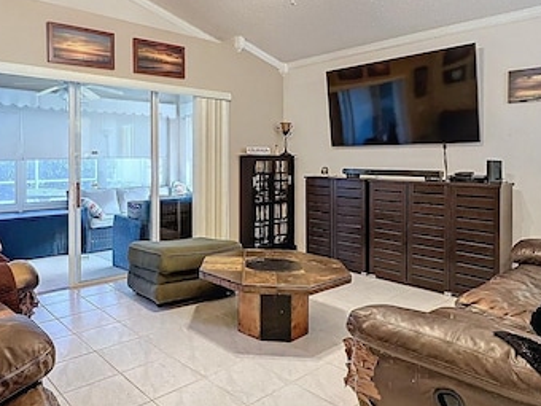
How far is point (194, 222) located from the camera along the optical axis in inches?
199

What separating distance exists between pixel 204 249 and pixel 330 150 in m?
2.24

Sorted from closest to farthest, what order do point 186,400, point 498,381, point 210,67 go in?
1. point 498,381
2. point 186,400
3. point 210,67

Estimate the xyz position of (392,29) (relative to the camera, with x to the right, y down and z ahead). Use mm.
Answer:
(1179, -1743, 4395)

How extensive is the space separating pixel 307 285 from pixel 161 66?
114 inches

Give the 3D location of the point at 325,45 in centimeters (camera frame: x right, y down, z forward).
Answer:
(60, -181, 493)

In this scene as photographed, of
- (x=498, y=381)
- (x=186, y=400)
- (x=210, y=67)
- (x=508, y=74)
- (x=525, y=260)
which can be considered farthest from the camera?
(x=210, y=67)

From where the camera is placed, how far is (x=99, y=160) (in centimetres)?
424

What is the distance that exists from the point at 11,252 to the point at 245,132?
2989mm

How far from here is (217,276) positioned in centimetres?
303

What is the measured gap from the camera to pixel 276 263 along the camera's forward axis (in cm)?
332

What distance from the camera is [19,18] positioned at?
3.36 metres

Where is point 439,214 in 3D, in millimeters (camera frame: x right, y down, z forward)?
(1479, 66, 4249)

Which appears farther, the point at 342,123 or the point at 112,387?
the point at 342,123

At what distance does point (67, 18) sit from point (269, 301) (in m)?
3.06

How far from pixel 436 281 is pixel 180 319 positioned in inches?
93.8

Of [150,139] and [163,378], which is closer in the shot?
[163,378]

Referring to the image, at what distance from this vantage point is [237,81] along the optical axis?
16.9ft

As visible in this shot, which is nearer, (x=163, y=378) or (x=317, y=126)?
(x=163, y=378)

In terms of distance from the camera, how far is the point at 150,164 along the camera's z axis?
4.56 meters

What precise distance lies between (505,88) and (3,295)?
430 cm

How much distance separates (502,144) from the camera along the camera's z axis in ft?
13.8

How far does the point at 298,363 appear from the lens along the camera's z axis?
2.80 m
